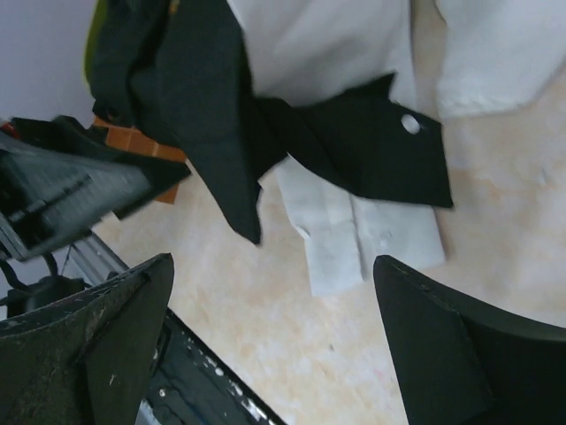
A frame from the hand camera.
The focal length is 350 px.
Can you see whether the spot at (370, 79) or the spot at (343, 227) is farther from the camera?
The spot at (343, 227).
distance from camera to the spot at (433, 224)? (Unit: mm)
261 millimetres.
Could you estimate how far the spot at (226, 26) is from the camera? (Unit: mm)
157 millimetres.
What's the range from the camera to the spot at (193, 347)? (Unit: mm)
417 millimetres.
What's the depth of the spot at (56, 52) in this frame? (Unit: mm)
596 millimetres.
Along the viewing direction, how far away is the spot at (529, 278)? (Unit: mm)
221 millimetres.
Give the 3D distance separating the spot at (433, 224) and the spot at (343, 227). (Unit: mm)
77 millimetres.
